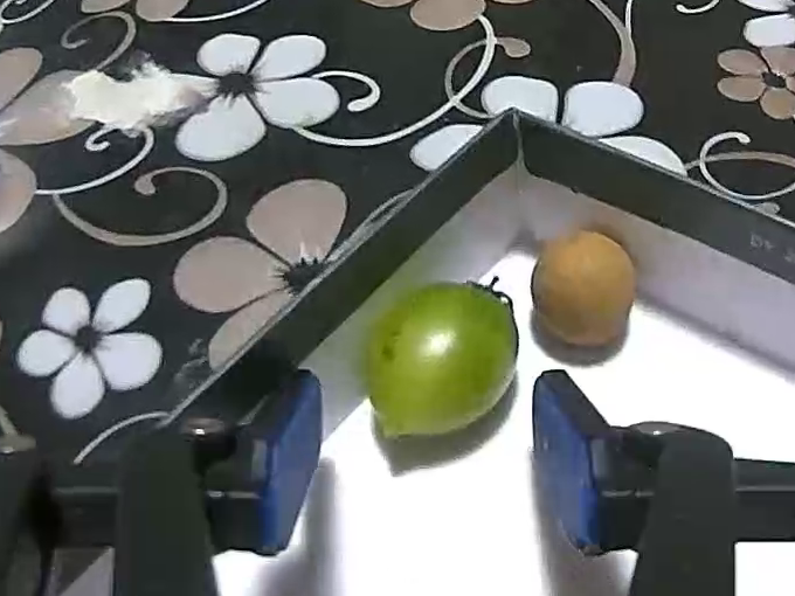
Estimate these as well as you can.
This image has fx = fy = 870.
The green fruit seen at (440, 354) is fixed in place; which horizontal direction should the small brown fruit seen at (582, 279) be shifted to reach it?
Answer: left
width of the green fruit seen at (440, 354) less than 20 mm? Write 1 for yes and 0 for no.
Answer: 0
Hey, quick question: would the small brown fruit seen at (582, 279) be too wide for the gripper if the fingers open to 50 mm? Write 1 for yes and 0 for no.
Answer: 0
